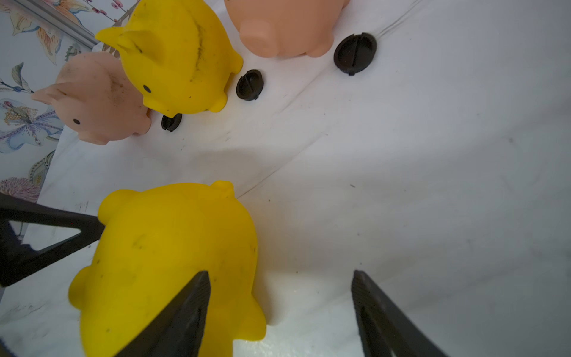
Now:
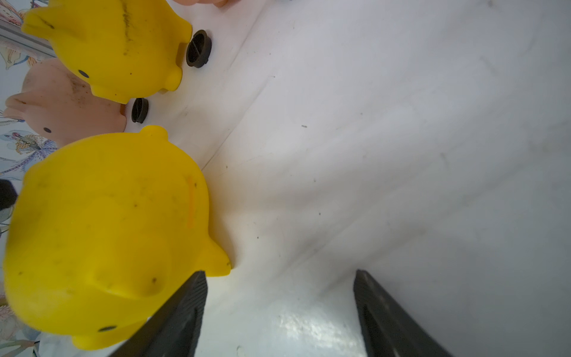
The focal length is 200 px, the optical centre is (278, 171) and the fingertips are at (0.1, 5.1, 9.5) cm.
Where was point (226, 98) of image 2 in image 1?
[275, 138]
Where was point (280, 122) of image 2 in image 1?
[328, 175]
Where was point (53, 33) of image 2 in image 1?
[137, 54]
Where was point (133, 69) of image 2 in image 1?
[192, 93]
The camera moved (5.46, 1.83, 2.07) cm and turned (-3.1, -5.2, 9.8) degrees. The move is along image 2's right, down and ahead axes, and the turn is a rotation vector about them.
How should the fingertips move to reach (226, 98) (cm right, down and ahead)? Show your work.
Match in image 1: (275, 138)
Lens distortion: small
Corrected for the turn = (275, 138) rotated by (3.1, 5.2, -9.8) degrees = (287, 126)
Disparity in x = 287 − 226 = 61 px
Pixels from centre = 287 − 278 = 9 px
Depth = (focal length × move right − pixels from centre × move ahead) ÷ disparity = (200 × 5.46 − 9 × 2.07) ÷ 61 = (1092 − 18.63) ÷ 61 = 1073.37 ÷ 61 = 17.6 cm
Right of the camera ≈ -4.5 cm
Down from the camera ≈ -5.9 cm
From the fingertips = (right, down, depth) − fingertips = (-4.5, -5.9, 17.6) − (0.1, 5.1, 9.5) = (-4.6, -11.0, 8.1) cm
Between the fingers? no
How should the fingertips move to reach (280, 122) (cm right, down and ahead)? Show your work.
Match in image 1: (328, 175)
Lens distortion: small
Corrected for the turn = (328, 175) rotated by (3.1, 5.2, -9.8) degrees = (347, 154)
Disparity in x = 347 − 280 = 67 px
Pixels from centre = 347 − 278 = 69 px
Depth = (focal length × move right − pixels from centre × move ahead) ÷ disparity = (200 × 5.46 − 69 × 2.07) ÷ 67 = (1092 − 142.83) ÷ 67 = 949.17 ÷ 67 = 14.2 cm
Right of the camera ≈ 0.1 cm
Down from the camera ≈ -3.2 cm
From the fingertips = (right, down, depth) − fingertips = (0.1, -3.2, 14.2) − (0.1, 5.1, 9.5) = (0.0, -8.3, 4.7) cm
Between the fingers? no
